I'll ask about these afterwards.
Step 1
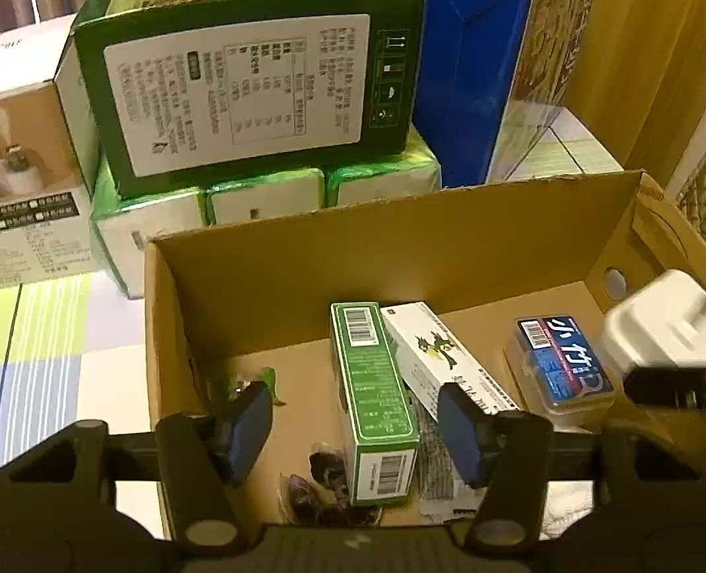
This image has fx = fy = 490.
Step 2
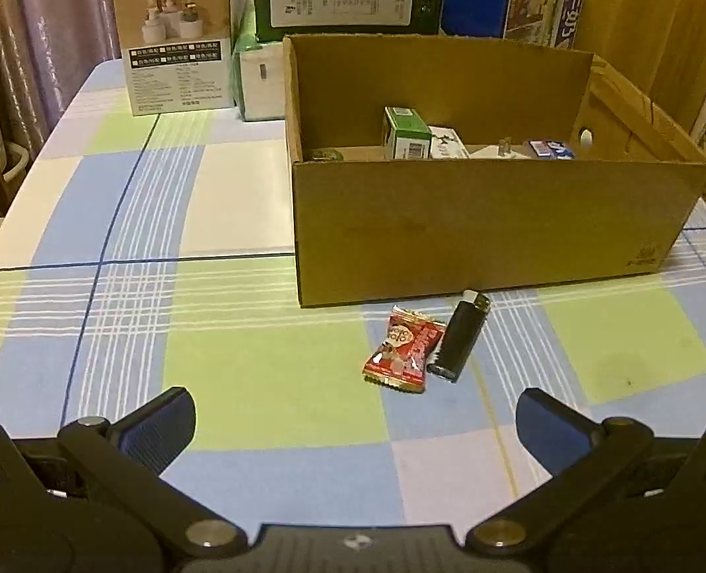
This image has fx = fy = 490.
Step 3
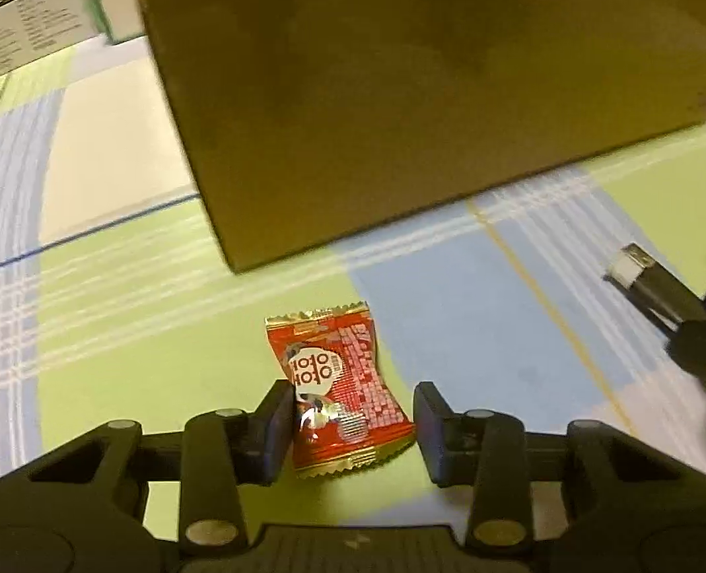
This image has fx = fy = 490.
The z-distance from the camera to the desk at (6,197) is 9.7 in.
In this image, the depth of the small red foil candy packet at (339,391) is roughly 6.1 in.
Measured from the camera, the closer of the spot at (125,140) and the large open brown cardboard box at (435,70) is the large open brown cardboard box at (435,70).
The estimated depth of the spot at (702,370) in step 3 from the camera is 6.8 in.
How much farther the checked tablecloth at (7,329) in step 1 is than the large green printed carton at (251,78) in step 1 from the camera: 2.9 in.
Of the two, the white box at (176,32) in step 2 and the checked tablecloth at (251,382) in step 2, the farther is the white box.
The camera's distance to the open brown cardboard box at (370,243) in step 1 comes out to 11.3 in.
